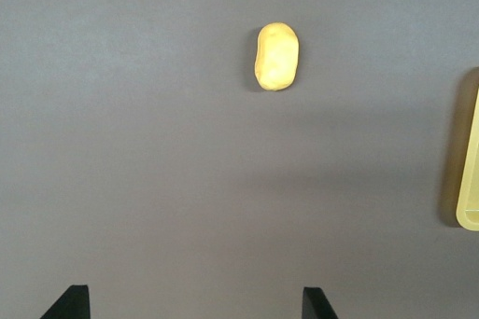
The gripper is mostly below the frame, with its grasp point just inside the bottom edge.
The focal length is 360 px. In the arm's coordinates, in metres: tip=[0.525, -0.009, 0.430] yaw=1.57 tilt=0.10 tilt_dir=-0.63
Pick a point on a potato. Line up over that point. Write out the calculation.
Potato: pixel (277, 52)
Going straight down, the gripper lands at: (228, 169)
Offset right in the picture ≈ 0.072 m
Offset up in the picture ≈ 0.167 m
Picture right, in the arm's axes = (cos(yaw), sin(yaw)) = (cos(1.57), sin(1.57)) = (0.001, 1.000)
Picture up, in the arm's axes = (-sin(yaw), cos(yaw)) = (-1.000, 0.001)
Move = offset right · picture right + offset up · picture up = 0.072 · (0.001, 1.000) + 0.167 · (-1.000, 0.001) = (-0.167, 0.072) m
Target = tip + move = (0.525, -0.009) + (-0.167, 0.072) = (0.358, 0.063) m
Length of the move = √((-0.167)² + 0.072²) = 0.182 m
Lined up before moving (within 0.02 m)? 0.182 ≥ 0.02, so no
